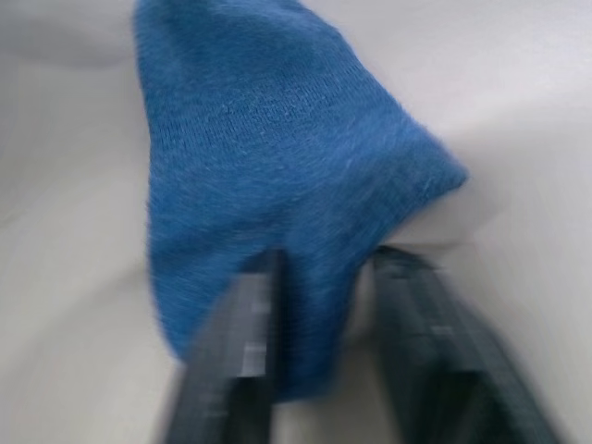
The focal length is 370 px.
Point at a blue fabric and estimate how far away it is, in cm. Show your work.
Position in the image: (277, 139)
Edge pixels: (149, 203), (462, 182)
Apparent span = sqrt((462 - 149)**2 + (203 - 182)**2) = 314 px
Actual span ~ 9.1 cm
Depth = focal length * actual span / apparent span = 370 * 9.1 / 314 = 10.7 cm
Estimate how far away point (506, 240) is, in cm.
9.8
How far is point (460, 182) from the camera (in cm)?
10.1
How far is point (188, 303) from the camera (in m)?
0.095
